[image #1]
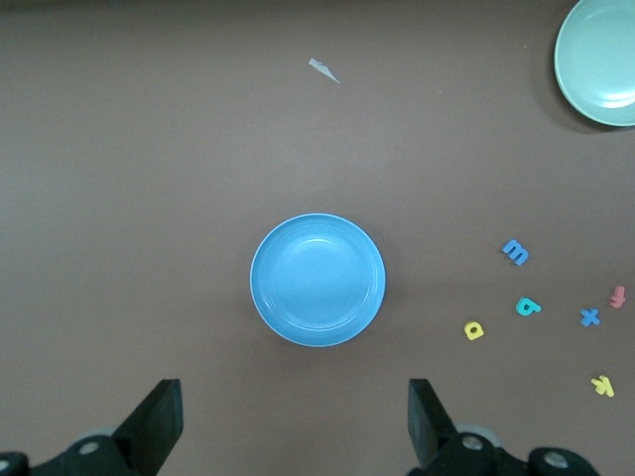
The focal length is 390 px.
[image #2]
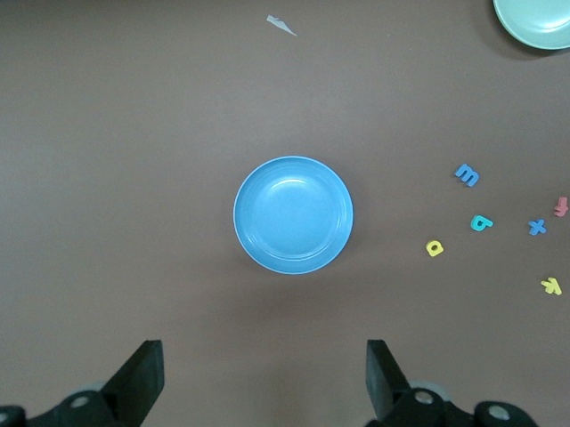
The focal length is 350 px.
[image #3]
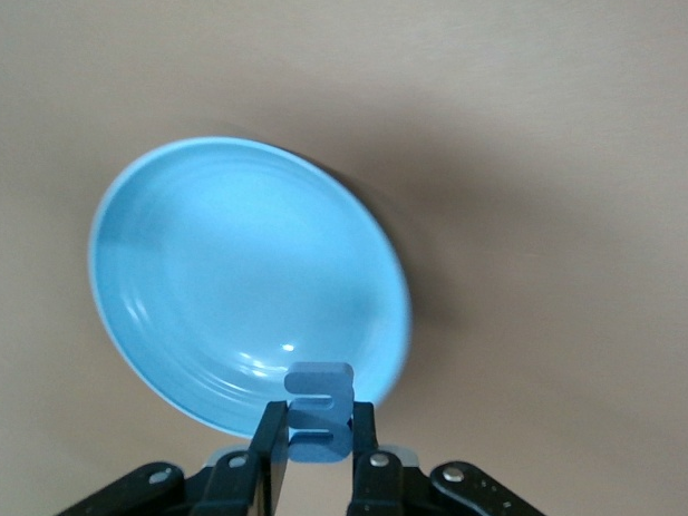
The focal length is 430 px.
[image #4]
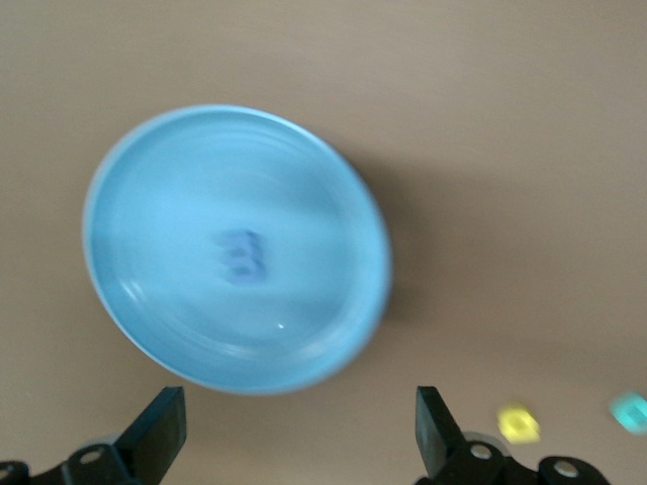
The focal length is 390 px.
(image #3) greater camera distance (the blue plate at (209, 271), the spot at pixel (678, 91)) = blue plate at (209, 271)
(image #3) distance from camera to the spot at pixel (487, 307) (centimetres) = 24.9
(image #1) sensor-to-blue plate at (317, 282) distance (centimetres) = 58.1
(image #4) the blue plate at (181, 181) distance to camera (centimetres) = 25.5
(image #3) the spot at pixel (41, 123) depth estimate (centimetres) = 26.1
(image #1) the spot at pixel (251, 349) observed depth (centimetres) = 59.7
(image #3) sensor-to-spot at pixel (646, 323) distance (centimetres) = 23.5
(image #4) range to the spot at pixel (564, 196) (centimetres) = 24.8
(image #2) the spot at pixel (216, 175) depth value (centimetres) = 58.8
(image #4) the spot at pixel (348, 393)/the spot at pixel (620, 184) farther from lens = spot at pixel (348, 393)
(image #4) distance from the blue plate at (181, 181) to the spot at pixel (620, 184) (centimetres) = 27.9
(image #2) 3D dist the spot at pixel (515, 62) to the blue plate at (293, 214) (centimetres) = 43.5
